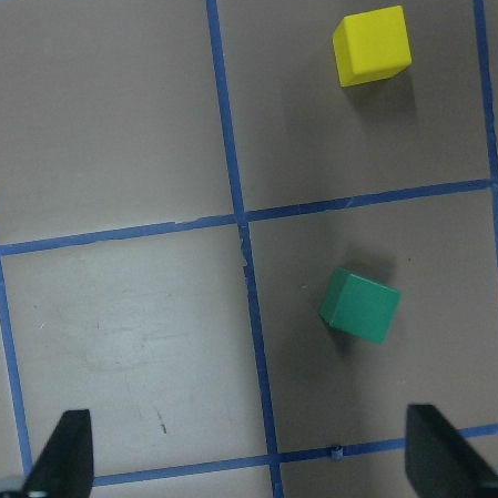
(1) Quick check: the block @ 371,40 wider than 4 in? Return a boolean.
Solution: False
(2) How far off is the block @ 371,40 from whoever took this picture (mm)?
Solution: 429
